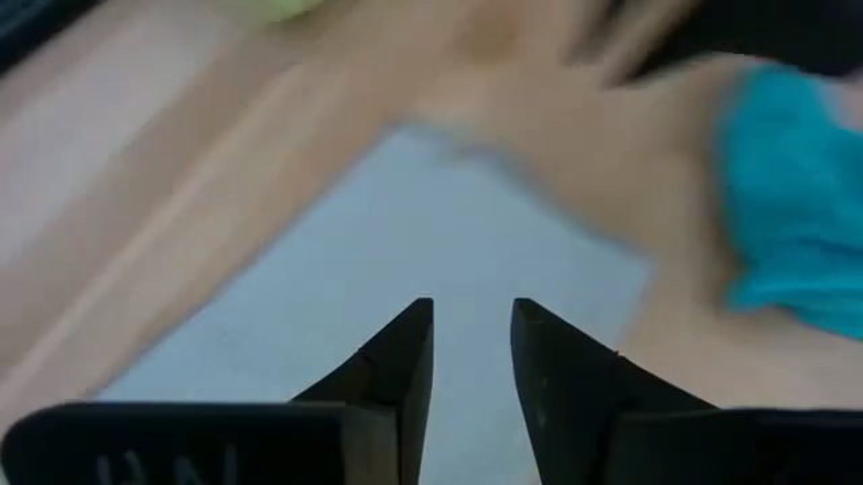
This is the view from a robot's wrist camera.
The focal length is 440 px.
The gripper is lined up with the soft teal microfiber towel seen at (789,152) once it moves 0.242 m to the right and 0.014 m up.
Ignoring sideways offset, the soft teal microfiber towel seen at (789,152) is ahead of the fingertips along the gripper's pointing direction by 0.218 m.
